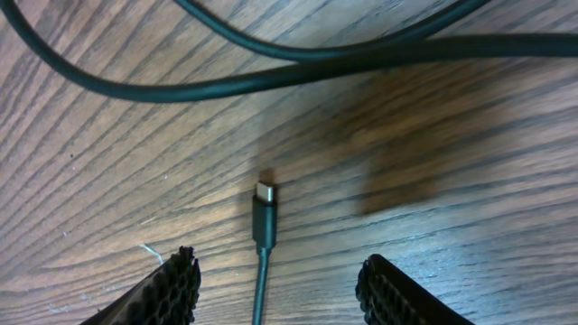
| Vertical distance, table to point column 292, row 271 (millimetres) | 0 |
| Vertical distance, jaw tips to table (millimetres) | 32 |
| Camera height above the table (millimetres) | 105 |
